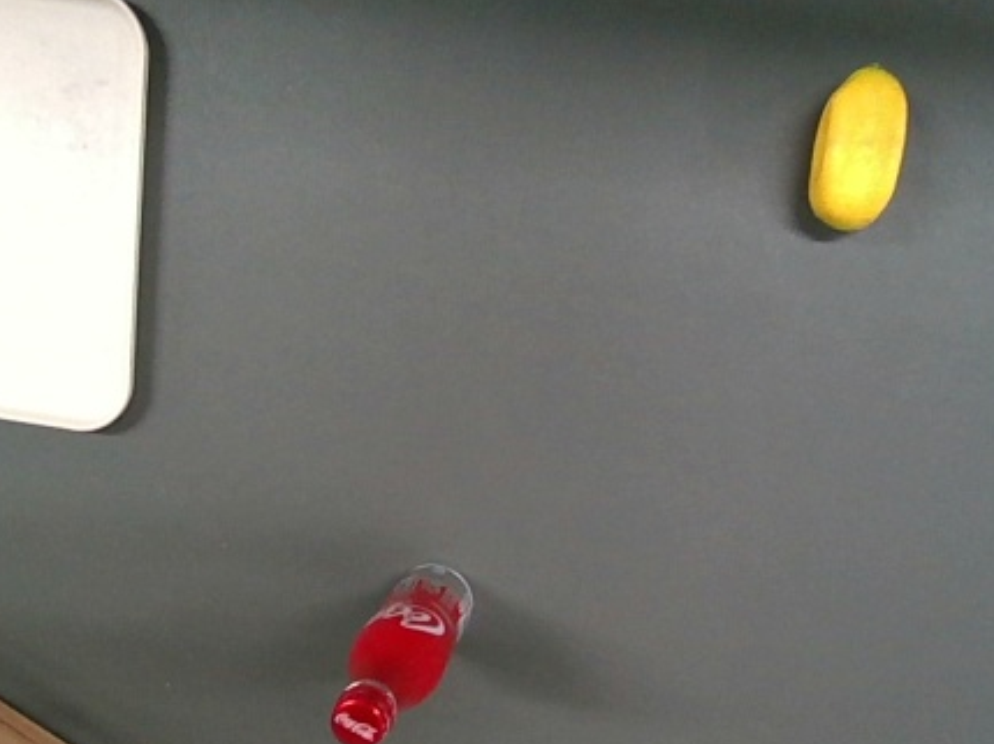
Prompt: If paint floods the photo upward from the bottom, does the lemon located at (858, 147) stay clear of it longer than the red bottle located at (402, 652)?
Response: Yes

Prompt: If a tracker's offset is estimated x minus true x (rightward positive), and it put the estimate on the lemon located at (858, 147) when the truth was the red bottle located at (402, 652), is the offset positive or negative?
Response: Positive

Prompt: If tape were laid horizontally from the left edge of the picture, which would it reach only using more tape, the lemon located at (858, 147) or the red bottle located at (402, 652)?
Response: The lemon

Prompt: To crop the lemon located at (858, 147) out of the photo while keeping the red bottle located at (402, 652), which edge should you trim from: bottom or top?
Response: Top

